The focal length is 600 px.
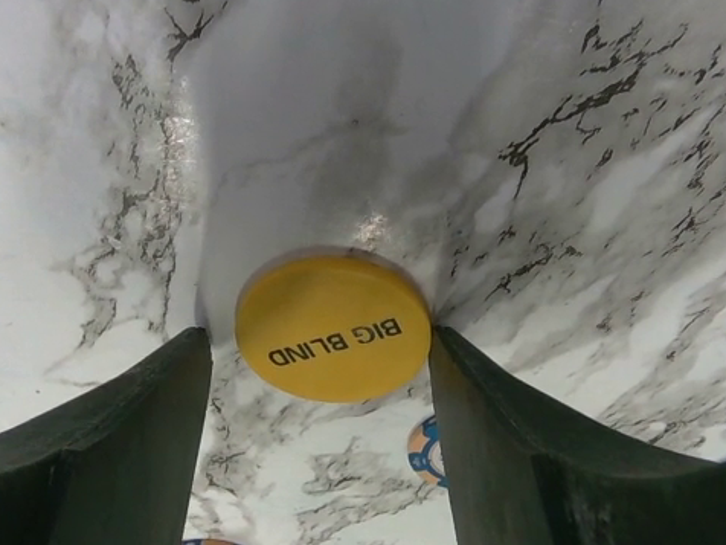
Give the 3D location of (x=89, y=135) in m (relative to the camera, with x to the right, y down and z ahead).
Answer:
(-0.053, -0.027, 0.114)

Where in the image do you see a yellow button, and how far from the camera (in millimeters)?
[333, 327], 142 millimeters

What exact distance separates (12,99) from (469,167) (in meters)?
0.088

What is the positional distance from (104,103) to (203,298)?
5.1cm

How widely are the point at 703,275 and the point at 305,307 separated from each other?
3.53 inches

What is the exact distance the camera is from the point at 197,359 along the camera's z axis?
131 mm

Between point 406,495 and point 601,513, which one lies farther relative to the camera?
point 406,495

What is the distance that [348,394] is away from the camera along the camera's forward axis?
15.7 centimetres

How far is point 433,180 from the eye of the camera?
0.120 metres

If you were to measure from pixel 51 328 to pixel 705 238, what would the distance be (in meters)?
0.156

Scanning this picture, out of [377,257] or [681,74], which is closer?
[681,74]

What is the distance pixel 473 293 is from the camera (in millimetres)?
140

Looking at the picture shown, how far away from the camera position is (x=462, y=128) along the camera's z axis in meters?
0.113

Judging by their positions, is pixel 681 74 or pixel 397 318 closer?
pixel 681 74

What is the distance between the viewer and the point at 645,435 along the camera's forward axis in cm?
17.4

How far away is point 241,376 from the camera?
6.32 inches

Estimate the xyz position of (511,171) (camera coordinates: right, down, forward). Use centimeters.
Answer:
(2.9, -2.0, 11.9)

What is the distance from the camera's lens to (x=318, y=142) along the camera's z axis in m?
0.115
